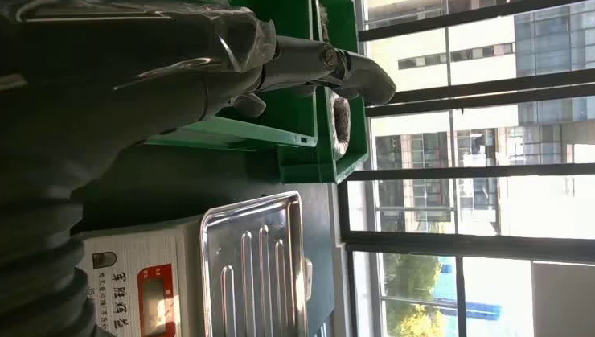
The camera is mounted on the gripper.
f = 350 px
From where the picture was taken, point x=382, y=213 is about 252 cm away.
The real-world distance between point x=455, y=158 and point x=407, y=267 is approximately 87 cm.
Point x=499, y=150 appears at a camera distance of 212 cm.
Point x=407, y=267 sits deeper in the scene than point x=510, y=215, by 44 cm.
